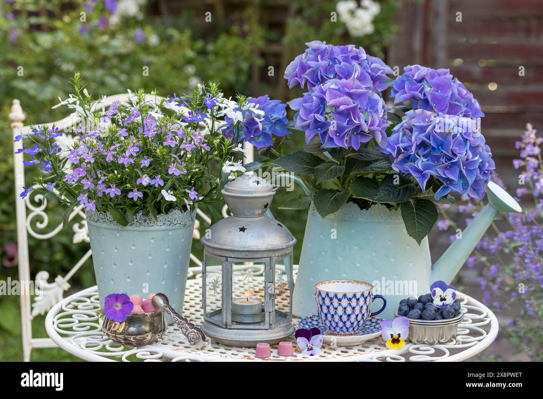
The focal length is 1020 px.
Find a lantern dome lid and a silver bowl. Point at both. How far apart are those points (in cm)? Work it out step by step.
Lantern dome lid: pixel (249, 236), depth ~ 124.6 cm
Silver bowl: pixel (433, 329), depth ~ 127.7 cm
Offset in the image plane ~ 25.9 cm
Depth offset = 127.7 - 124.6 = 3.1 cm
Distance = sqrt(offset in the image plane**2 + depth offset**2) = sqrt(25.9**2 + 3.1**2) = 26.1 cm
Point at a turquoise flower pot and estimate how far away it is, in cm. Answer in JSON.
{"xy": [141, 254], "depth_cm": 130.2}
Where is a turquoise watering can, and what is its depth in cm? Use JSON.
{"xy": [383, 252], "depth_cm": 132.5}
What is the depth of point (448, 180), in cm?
123.8
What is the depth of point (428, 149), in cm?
124.0
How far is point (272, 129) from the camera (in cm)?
135.4
